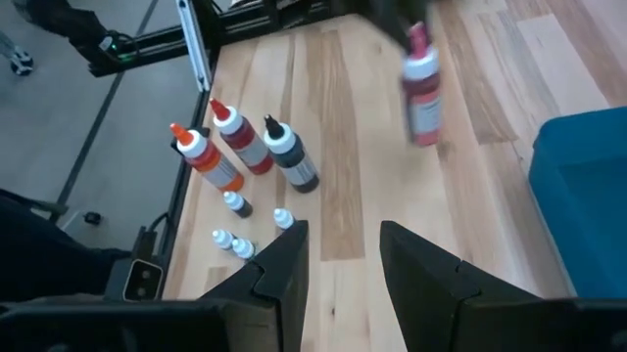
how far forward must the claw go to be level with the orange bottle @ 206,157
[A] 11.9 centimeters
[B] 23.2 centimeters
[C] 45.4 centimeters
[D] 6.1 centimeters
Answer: B
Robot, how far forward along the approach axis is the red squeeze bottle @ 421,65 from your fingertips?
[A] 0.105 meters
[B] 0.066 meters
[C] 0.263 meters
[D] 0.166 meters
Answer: D
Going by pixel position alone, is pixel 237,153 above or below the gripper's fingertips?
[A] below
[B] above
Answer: B
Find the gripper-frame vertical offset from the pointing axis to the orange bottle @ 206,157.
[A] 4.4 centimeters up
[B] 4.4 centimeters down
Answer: B
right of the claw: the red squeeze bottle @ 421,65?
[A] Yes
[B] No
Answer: A
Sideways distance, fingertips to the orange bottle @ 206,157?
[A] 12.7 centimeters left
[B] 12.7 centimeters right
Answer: A
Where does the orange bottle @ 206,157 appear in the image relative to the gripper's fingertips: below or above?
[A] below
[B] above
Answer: B
